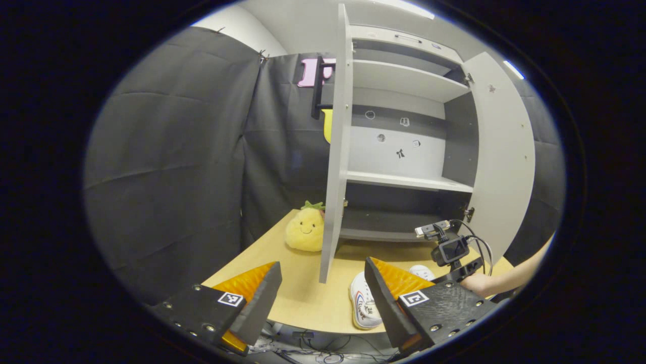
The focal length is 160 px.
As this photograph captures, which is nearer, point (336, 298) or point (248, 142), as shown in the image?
point (336, 298)

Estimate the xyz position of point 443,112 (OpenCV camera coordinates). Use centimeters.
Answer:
(61.9, -41.4, 57.4)

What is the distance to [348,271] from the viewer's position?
0.446m

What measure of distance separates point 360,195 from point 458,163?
0.494 m

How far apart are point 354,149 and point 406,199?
1.209 feet

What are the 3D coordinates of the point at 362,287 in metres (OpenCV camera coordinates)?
(0.103, 0.309, 0.331)

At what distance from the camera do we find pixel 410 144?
0.665 meters

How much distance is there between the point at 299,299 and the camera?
0.321 metres

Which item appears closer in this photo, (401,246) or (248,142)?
(401,246)

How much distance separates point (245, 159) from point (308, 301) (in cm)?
91.8

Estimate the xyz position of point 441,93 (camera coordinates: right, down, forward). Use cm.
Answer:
(53.4, -45.9, 46.2)

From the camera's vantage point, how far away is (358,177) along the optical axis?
45.9cm

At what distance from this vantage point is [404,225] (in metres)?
0.539

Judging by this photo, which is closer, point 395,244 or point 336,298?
point 336,298

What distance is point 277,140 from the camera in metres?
0.861

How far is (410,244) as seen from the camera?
580mm

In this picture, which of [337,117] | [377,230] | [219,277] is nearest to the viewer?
[337,117]

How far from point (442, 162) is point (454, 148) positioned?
12.3 cm

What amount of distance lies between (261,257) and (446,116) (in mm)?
1078

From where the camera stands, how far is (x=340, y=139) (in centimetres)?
19.9

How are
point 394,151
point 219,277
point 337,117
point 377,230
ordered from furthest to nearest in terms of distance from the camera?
point 394,151 → point 377,230 → point 219,277 → point 337,117

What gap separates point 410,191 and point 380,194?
0.150 meters

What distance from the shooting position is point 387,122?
663 mm
